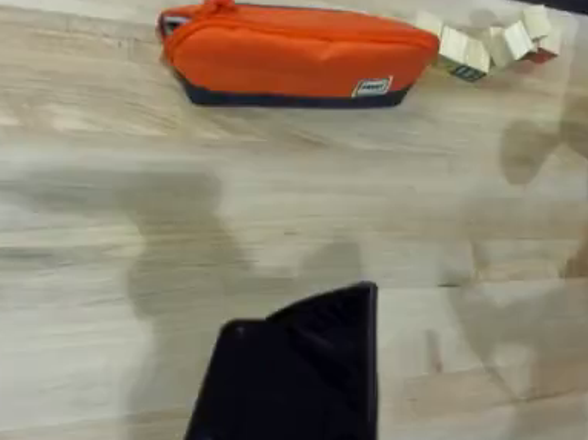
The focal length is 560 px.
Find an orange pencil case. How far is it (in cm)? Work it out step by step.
Position in the image: (257, 55)
Opposite edges: (164, 48), (434, 54)
Size in the image = sqrt((434 - 164)^2 + (54 - 48)^2) = 270 px
Actual size ≈ 22.2 cm
Depth = focal length * actual size / size in the image = 560 * 22.2 / 270 = 46.0 cm
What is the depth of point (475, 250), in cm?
60.2
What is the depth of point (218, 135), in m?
0.490
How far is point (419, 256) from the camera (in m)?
0.573
